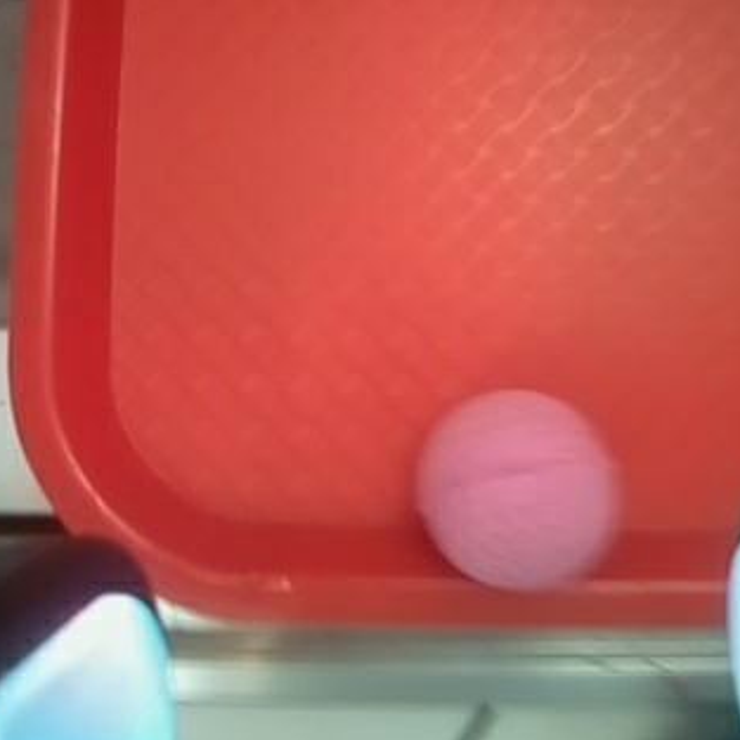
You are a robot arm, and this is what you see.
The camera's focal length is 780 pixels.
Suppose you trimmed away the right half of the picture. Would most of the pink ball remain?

no

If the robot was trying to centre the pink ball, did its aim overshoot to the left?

yes

